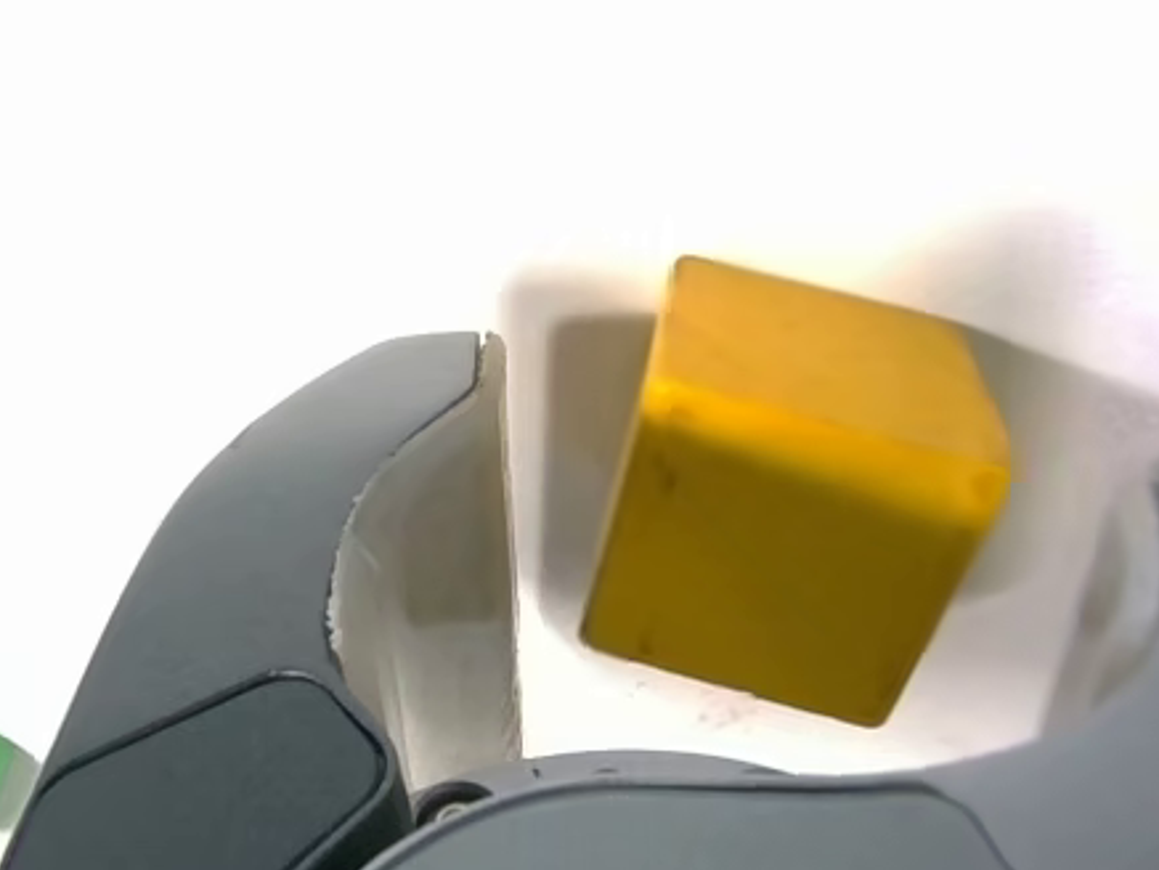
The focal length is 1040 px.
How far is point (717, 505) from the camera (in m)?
0.12
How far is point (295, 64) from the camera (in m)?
0.14
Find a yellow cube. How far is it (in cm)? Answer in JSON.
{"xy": [791, 497], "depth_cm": 11.3}
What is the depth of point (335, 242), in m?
0.16
